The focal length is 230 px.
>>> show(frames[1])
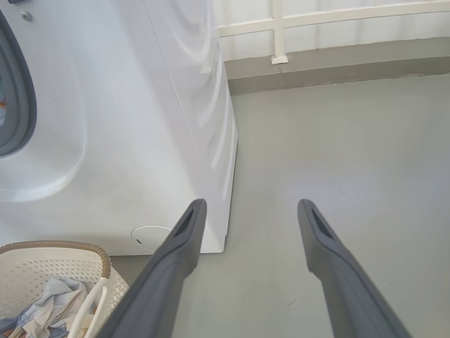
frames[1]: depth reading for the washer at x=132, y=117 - 24 cm.
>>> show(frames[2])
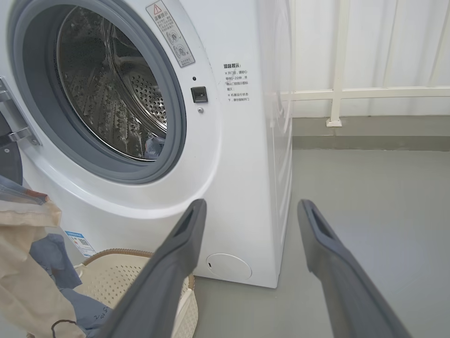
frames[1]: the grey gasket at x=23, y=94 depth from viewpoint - 26 cm.
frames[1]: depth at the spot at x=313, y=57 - 99 cm.
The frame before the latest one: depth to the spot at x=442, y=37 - 92 cm.
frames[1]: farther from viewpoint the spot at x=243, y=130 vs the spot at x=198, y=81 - The spot at x=243, y=130.
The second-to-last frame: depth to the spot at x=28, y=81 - 25 cm.
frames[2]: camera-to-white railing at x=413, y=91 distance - 88 cm.
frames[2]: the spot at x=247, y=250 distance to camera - 46 cm.
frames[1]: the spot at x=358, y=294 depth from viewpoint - 6 cm.
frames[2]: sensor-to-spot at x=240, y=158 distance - 34 cm.
